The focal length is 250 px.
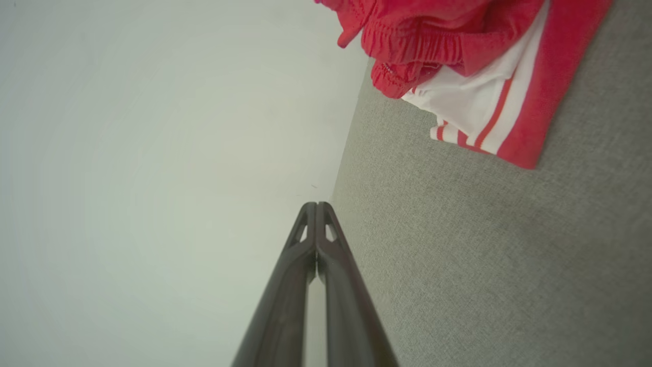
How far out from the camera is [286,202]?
668mm

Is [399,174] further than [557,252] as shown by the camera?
Yes

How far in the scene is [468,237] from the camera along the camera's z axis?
153 mm

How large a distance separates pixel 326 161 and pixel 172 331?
0.840m

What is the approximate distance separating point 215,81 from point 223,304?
71.4cm

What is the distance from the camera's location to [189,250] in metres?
0.718

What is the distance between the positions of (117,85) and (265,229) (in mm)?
466

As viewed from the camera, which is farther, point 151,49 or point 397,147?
point 151,49

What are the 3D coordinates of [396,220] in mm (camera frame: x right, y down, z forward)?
(65, 35, 230)

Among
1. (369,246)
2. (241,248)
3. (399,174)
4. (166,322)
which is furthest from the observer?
(166,322)

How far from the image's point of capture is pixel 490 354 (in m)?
0.132

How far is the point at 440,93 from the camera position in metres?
0.172

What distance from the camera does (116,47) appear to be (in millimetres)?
462

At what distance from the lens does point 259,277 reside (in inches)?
31.44

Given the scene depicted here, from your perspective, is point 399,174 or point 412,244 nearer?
point 412,244

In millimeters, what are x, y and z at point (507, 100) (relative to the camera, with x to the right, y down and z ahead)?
(88, -40, 120)

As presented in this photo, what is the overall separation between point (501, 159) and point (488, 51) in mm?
57

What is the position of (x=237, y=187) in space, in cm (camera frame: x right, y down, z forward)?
(-22.3, 1.3, 63.4)

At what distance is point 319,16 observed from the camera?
18.48 inches

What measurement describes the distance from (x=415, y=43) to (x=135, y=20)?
55.9cm

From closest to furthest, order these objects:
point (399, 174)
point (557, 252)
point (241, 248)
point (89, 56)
1. point (557, 252)
2. point (399, 174)
3. point (89, 56)
4. point (241, 248)

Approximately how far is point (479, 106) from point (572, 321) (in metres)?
0.106

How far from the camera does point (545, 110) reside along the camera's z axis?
108 mm
